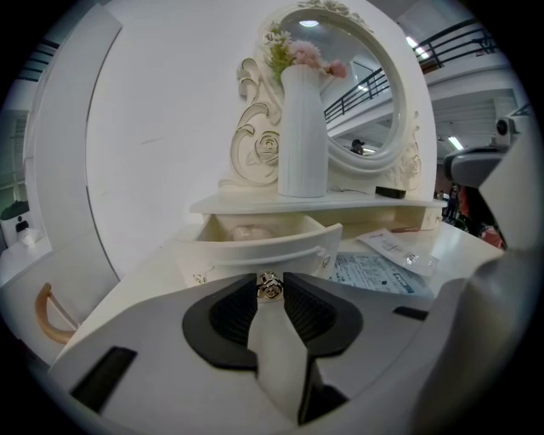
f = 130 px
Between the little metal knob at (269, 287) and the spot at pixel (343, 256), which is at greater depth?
the spot at pixel (343, 256)

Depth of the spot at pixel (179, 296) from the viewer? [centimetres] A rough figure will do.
6 centimetres

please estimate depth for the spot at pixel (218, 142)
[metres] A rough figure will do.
0.26 metres

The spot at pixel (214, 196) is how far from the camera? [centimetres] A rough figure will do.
24 centimetres

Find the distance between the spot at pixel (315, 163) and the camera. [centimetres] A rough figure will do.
19 centimetres

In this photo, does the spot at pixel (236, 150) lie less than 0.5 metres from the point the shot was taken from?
yes

